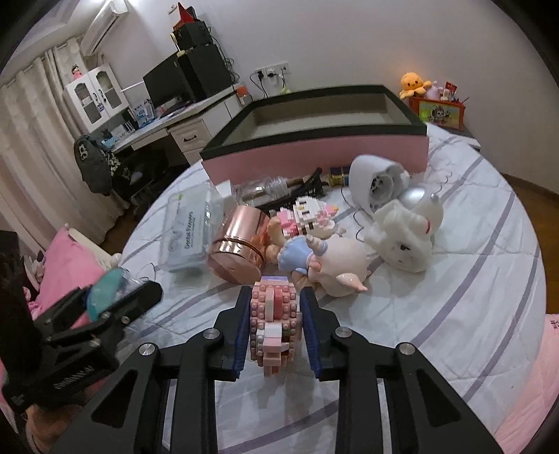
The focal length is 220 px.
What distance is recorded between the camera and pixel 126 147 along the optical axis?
1.363 meters

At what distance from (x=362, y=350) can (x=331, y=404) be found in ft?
0.221

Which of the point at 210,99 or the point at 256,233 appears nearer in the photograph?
the point at 256,233

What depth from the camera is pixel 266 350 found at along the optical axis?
85mm

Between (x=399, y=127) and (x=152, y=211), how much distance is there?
1.195 ft

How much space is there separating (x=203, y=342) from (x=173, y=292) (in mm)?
139

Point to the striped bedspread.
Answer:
(472, 279)

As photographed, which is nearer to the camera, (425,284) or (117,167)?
(425,284)

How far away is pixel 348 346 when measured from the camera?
67mm

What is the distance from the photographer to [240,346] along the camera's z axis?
2.90 inches

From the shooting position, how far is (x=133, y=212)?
2030 mm

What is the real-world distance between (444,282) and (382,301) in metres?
0.053

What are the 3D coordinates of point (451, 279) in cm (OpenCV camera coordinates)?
(13.1, 3.0, 11.7)

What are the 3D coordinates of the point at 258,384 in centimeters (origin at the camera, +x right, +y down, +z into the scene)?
(-1.1, 9.5, 11.8)

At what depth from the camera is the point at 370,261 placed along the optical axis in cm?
15.3

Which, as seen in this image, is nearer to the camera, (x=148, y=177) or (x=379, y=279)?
(x=379, y=279)

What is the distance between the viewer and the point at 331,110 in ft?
1.187

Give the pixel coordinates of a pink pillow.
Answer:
(66, 276)

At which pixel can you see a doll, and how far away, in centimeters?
[314, 258], 13.6 centimeters

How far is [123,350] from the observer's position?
6.19 inches
